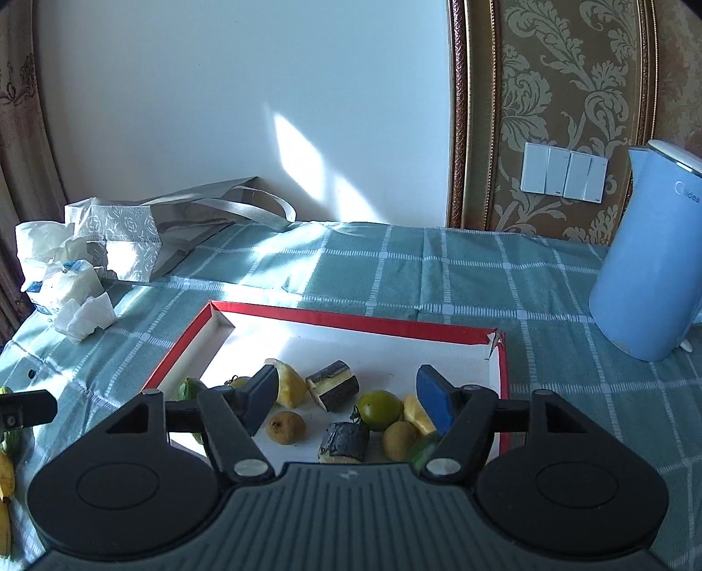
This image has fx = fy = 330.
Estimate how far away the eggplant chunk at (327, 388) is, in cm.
27.4
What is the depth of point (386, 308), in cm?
37.4
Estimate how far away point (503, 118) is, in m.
0.439
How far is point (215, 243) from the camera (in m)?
0.530
